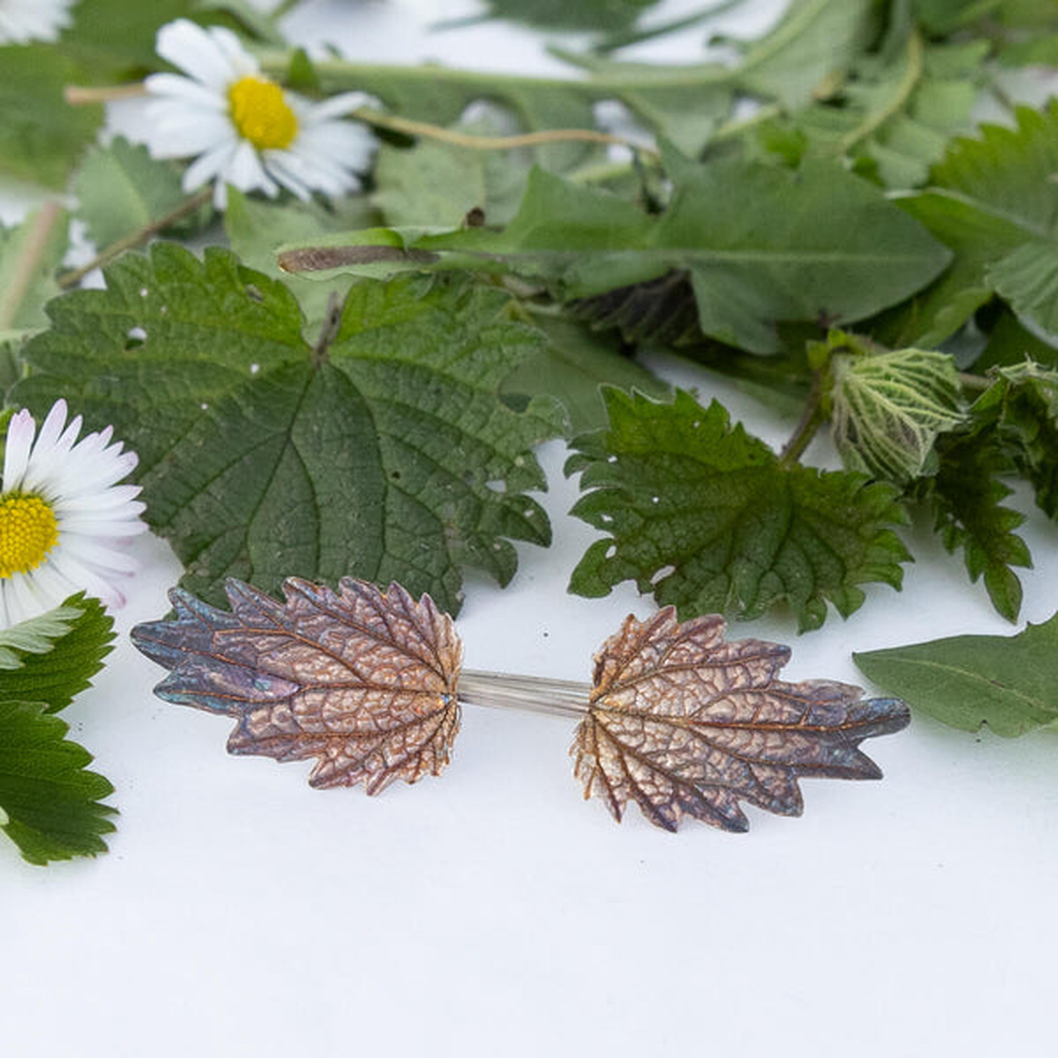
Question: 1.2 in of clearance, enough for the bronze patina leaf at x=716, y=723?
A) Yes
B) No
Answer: A)

